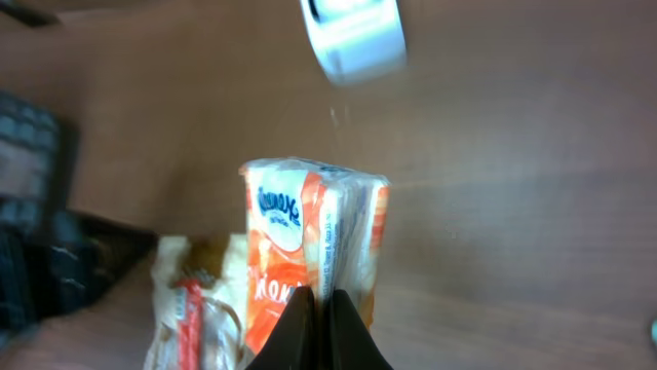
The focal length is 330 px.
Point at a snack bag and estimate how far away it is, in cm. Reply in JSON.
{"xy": [315, 201], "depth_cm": 9.0}
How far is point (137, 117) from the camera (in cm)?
48.4
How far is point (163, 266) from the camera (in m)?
0.402
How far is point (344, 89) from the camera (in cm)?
36.6
